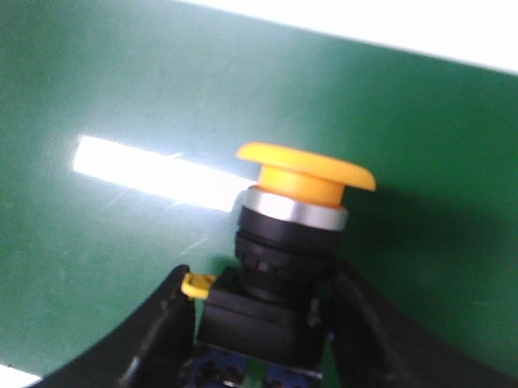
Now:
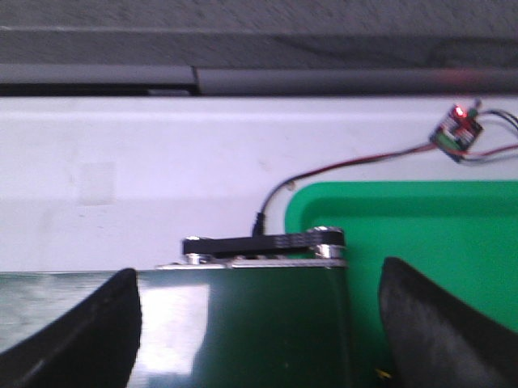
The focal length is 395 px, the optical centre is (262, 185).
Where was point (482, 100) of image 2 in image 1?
out of view
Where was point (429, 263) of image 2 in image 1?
out of view
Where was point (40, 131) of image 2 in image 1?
out of view
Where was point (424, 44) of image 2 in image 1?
out of view
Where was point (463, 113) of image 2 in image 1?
out of view
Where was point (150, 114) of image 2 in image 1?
out of view
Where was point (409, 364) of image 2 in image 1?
on the gripper
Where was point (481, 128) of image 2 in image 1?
out of view
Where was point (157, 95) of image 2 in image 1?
out of view
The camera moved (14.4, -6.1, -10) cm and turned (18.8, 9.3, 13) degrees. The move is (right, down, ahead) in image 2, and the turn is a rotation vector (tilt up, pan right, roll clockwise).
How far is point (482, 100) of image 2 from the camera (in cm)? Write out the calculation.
Match in image 1: out of view, so can't triangulate
Depth ≈ 39.4 cm
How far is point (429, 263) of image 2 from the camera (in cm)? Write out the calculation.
Match in image 1: out of view, so can't triangulate
Depth ≈ 33.9 cm
